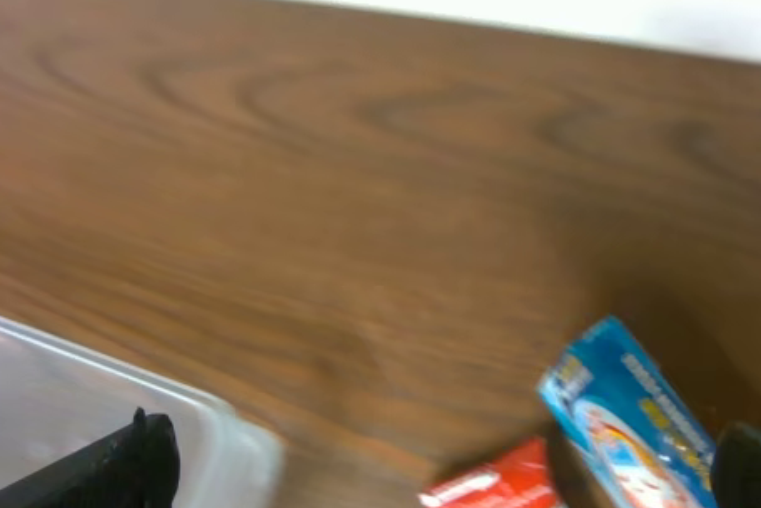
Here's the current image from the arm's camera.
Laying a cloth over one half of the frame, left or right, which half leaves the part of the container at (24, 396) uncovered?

right

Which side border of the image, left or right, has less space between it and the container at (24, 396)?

left

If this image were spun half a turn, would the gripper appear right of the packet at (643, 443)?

yes

